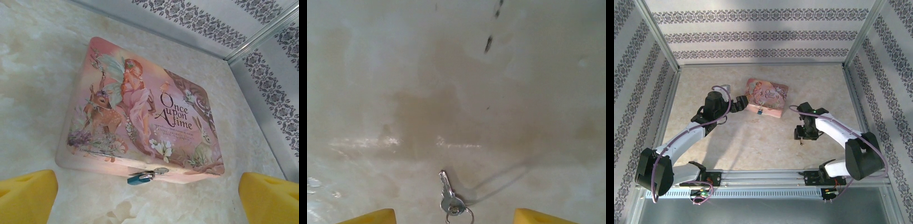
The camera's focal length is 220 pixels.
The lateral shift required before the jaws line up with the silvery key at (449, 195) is 0.3 centimeters to the left.
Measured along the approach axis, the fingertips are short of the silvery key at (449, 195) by 2.9 centimeters.
